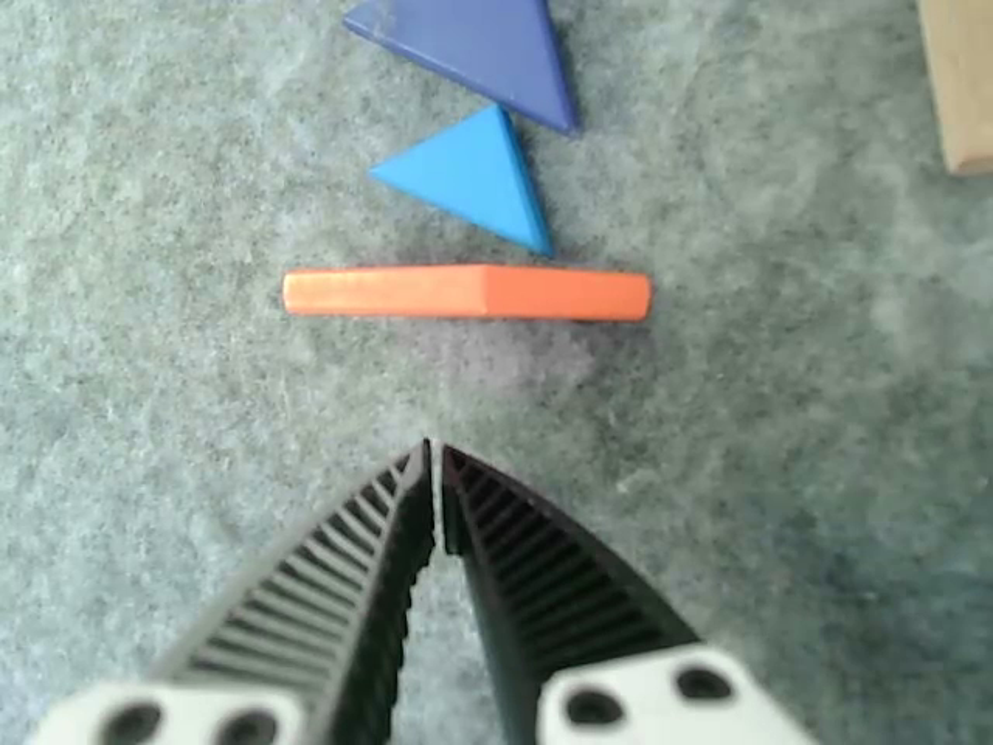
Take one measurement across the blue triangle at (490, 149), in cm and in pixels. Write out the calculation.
True size: about 2.6 cm
Edge pixels: (459, 216), (507, 113)
Size in the image = sqrt((507 - 459)^2 + (216 - 113)^2) = 114 px
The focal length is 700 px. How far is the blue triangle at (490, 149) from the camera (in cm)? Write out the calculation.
Depth = focal length * true size / size in the image = 700 * 2.6 / 114 = 16.0 cm
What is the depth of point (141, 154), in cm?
21.5
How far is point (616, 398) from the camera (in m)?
0.16
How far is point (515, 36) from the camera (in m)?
0.16
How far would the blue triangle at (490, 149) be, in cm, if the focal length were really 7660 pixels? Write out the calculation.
Depth = focal length * true size / size in the image = 7660 * 2.6 / 114 = 174.7 cm
